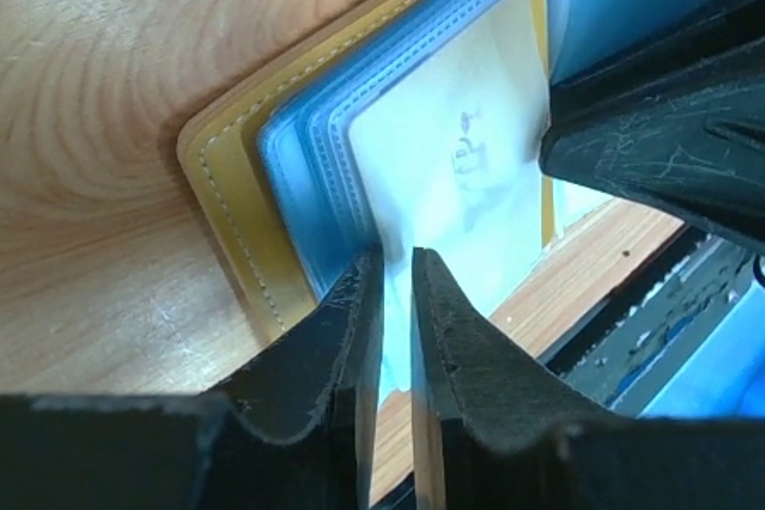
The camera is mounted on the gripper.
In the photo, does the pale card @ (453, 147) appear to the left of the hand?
No
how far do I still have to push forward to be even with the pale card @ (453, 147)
17 mm
